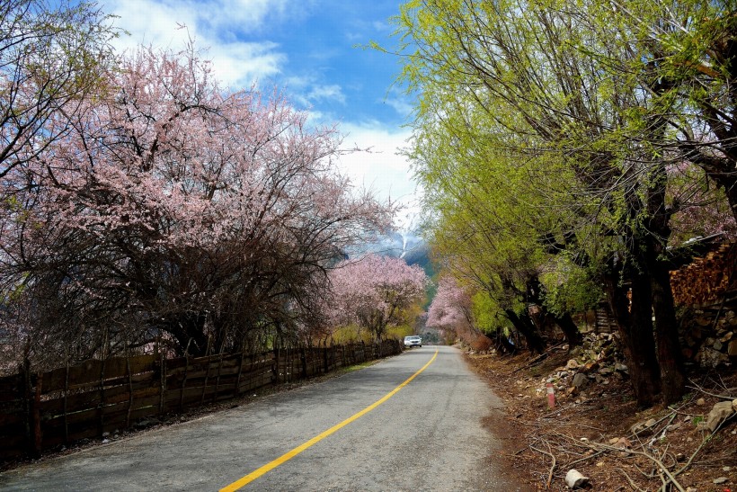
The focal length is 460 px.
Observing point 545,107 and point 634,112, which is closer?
point 634,112

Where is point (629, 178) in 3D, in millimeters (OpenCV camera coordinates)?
(2340, -604, 4117)

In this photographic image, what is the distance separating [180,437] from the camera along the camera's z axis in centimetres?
716

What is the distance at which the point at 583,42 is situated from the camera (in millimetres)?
5566

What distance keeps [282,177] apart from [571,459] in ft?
35.4

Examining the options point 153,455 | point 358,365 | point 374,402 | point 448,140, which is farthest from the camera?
point 358,365

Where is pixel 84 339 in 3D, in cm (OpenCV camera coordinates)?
(-649, 214, 1052)

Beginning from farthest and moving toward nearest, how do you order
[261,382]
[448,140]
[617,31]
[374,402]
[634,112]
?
[261,382] → [374,402] → [448,140] → [617,31] → [634,112]

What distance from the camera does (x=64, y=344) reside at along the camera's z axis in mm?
9992

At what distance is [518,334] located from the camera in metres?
26.4

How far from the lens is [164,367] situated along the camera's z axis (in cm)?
935

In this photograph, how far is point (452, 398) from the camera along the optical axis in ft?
39.5

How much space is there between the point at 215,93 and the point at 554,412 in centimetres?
1172

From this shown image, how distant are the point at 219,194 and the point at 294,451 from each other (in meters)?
8.92

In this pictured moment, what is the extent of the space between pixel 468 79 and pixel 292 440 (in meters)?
5.65

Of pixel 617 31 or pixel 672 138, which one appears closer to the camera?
pixel 672 138

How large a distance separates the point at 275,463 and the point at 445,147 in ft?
18.2

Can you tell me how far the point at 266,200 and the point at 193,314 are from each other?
369 cm

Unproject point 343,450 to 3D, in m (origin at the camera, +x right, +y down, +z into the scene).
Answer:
(-0.34, 2.78, 6.26)

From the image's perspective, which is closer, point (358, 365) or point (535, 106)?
point (535, 106)

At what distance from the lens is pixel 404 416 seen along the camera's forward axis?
908 cm

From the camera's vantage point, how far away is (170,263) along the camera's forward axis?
11.9 m

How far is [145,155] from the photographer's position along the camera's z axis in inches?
440
